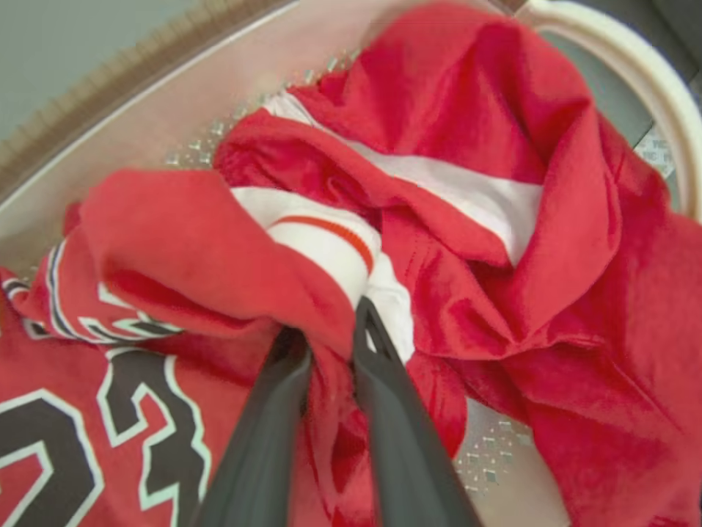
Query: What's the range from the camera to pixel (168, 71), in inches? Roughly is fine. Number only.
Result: 5
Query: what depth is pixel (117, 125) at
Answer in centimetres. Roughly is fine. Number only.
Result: 13
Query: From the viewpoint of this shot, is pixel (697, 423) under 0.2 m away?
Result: yes
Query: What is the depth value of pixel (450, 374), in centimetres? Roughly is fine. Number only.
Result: 15
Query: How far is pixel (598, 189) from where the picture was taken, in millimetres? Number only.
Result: 124
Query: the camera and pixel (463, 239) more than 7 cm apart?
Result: yes
